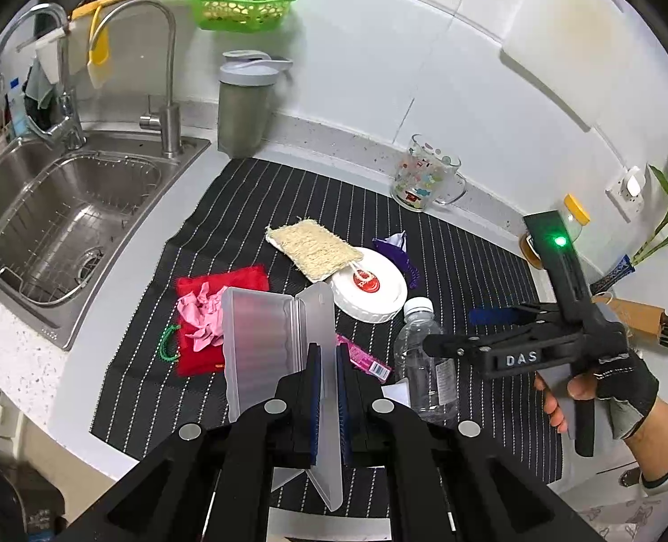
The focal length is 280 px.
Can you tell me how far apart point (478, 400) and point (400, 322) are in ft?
0.464

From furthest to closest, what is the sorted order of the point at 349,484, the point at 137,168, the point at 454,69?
the point at 137,168 → the point at 454,69 → the point at 349,484

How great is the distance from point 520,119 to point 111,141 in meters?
0.760

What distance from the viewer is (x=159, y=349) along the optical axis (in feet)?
0.680

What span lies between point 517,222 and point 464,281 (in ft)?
0.897

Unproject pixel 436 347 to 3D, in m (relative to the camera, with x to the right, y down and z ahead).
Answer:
(0.080, 0.059, 0.198)

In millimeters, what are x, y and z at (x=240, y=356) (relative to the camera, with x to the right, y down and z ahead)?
(-49, 45, 134)

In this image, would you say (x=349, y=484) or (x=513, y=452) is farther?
(x=513, y=452)

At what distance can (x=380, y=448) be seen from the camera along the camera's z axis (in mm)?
63

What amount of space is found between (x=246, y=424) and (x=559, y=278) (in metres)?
0.192

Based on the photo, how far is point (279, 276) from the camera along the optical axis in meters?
0.287

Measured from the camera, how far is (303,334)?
13.8 cm

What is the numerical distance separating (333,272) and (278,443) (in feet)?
0.685

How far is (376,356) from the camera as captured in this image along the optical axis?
10.75 inches

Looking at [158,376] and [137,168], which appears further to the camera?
[137,168]

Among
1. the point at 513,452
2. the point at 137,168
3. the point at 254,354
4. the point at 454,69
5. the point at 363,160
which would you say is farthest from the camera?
the point at 363,160

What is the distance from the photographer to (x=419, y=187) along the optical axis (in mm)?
395

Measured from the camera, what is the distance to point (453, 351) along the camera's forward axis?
0.601ft

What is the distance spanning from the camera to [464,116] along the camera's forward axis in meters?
0.374

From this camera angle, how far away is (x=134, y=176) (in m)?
0.356

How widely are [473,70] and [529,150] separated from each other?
18.8 cm

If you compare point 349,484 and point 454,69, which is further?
point 454,69

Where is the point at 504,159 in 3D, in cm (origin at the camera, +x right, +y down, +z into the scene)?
(31.9, -21.4, 41.4)
